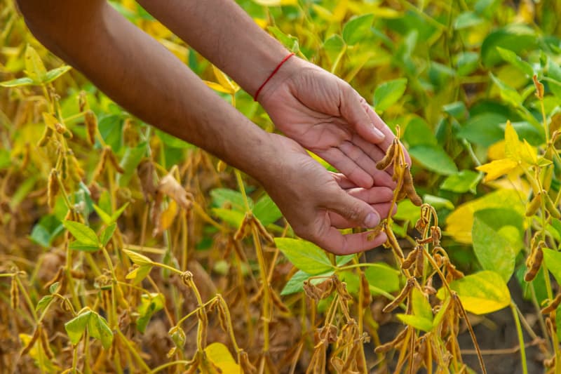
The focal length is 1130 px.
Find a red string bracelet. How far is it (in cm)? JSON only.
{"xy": [271, 75], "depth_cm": 120.5}
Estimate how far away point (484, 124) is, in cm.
137.8
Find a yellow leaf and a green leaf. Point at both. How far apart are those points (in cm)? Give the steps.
Yellow leaf: pixel (485, 202), depth: about 121.5 cm
Green leaf: pixel (481, 292), depth: about 107.0 cm
Difference in the image plane: about 8.9 cm
Depth difference = 121.5 - 107.0 = 14.5 cm
Total distance = sqrt(difference in the image plane^2 + depth difference^2) = sqrt(8.9^2 + 14.5^2) = 17.0 cm
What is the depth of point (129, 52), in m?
1.089
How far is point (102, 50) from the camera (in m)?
1.067
